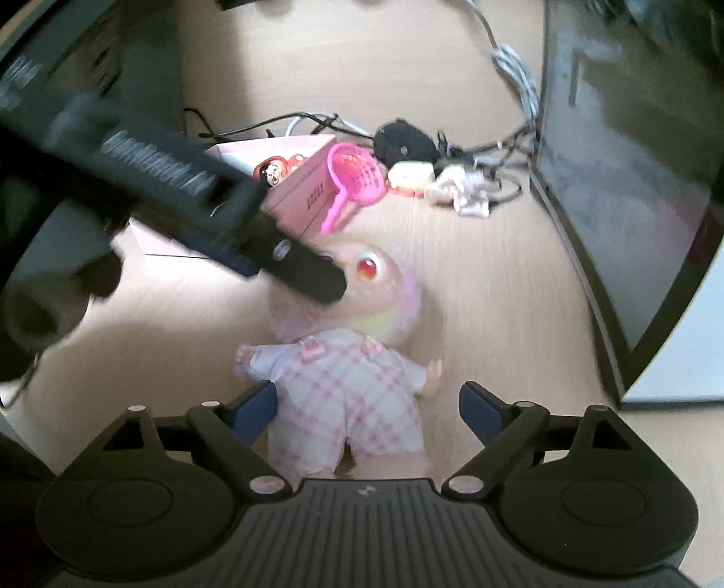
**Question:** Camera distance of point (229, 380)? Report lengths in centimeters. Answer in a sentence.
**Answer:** From the viewpoint of this photo, point (229, 380) is 20.9 cm away.

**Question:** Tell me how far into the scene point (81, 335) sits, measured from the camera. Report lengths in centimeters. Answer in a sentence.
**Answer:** The camera sees point (81, 335) at a depth of 24.4 cm.

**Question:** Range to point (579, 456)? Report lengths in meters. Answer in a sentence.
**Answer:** The range from the camera to point (579, 456) is 0.058 m.

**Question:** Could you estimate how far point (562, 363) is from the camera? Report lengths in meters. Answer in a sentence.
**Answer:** The camera sees point (562, 363) at a depth of 0.204 m.

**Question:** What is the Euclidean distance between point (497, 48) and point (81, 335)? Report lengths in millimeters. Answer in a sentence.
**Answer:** The real-world distance between point (497, 48) and point (81, 335) is approximately 615 mm.

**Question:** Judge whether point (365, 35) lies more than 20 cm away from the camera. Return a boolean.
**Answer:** true

